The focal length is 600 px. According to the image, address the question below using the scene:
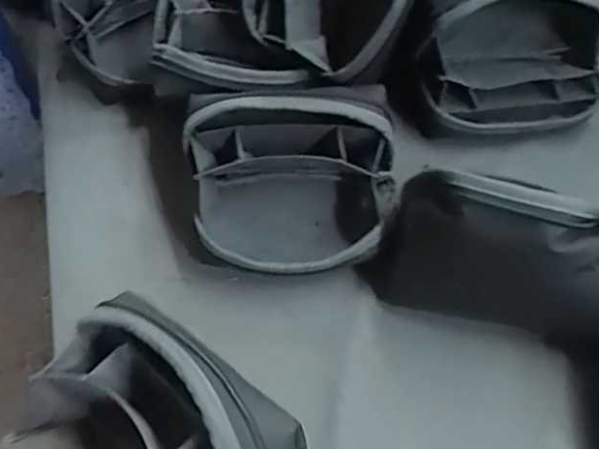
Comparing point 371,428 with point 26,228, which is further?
point 26,228

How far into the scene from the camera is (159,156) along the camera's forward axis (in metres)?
0.57

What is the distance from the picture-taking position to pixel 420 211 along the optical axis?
42.6 cm

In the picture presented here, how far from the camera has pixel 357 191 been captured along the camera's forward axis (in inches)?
20.21

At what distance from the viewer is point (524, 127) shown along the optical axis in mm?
578

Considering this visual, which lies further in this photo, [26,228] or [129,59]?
[26,228]

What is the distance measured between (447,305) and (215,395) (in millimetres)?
245

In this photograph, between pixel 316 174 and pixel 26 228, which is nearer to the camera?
pixel 316 174

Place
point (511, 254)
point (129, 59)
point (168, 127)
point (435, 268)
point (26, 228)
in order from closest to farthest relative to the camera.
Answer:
1. point (511, 254)
2. point (435, 268)
3. point (168, 127)
4. point (129, 59)
5. point (26, 228)

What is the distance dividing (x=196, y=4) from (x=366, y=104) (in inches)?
7.81

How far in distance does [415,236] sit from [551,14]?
29.5 cm

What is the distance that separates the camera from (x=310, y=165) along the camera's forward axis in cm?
50.7

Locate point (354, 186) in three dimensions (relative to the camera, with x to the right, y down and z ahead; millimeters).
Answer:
(47, -33, 512)

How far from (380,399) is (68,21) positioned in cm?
48.8

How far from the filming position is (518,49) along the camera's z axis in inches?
23.03

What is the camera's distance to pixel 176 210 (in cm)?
53.4

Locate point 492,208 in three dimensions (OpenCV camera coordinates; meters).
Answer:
(0.120, -0.010, 0.378)

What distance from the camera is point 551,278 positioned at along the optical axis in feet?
1.30

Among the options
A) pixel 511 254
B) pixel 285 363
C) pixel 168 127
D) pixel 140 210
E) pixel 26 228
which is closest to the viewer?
pixel 511 254

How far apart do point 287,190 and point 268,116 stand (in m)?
0.07

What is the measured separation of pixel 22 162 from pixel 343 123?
1.33 m

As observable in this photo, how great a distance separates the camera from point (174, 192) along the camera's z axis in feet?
1.79

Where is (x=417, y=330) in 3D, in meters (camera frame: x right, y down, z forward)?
(0.094, 0.085, 0.480)
